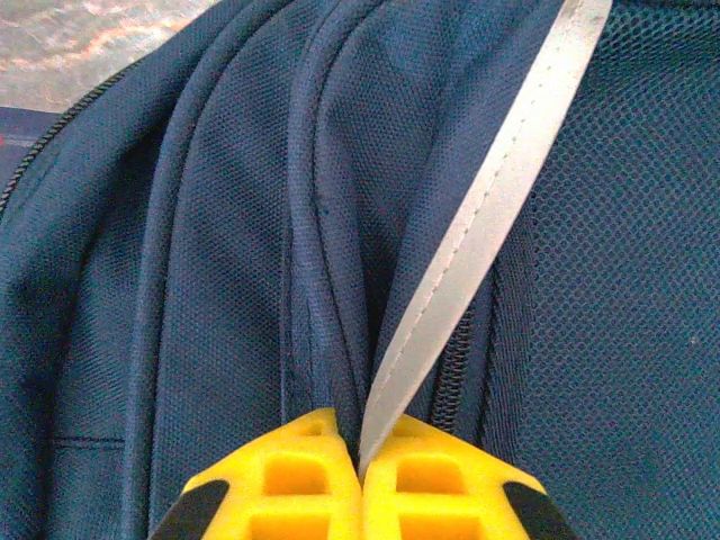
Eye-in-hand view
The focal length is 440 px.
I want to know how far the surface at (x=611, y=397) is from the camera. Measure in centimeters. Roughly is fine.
roughly 11 cm

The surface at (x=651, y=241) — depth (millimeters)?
roughly 104 mm

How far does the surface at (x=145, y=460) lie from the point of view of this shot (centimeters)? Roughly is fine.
roughly 10 cm

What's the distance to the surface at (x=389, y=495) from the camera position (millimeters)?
roughly 60 mm

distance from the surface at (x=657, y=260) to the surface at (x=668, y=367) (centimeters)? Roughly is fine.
roughly 3 cm

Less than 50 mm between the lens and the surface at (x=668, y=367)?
no

